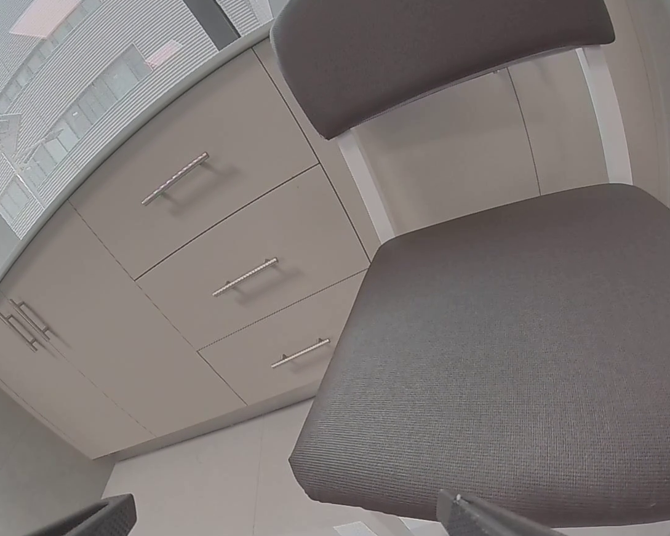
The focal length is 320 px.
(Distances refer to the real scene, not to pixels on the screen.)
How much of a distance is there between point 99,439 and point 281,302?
2.859 ft

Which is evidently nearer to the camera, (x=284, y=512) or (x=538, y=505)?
(x=538, y=505)

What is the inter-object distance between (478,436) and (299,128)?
0.506 meters

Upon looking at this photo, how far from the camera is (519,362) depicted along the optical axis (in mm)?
194

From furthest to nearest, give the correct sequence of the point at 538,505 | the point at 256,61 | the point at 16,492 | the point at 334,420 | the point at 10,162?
the point at 10,162 → the point at 16,492 → the point at 256,61 → the point at 334,420 → the point at 538,505

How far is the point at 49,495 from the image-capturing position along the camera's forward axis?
624mm

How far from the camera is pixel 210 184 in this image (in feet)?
1.781

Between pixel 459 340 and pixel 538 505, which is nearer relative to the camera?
pixel 538 505

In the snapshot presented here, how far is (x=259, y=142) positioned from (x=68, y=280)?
52.5cm

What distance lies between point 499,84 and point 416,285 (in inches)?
17.45

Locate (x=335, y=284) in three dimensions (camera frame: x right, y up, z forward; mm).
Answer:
(2, -33, 658)

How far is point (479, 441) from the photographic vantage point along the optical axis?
158 millimetres

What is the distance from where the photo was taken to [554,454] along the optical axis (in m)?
0.132

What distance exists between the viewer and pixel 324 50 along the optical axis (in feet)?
1.208

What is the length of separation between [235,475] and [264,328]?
1.460 feet

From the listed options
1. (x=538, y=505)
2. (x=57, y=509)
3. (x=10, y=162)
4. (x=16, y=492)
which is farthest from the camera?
(x=10, y=162)

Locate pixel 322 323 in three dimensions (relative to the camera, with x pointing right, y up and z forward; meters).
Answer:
(-0.027, -0.120, 0.696)

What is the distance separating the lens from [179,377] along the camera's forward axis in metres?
0.725

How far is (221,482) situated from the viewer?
713 millimetres

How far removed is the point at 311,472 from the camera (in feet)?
0.639

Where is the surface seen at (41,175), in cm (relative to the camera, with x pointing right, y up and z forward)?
(-96.3, 37.7, 81.4)

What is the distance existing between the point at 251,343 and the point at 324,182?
0.388 meters

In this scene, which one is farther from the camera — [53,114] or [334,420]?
[53,114]
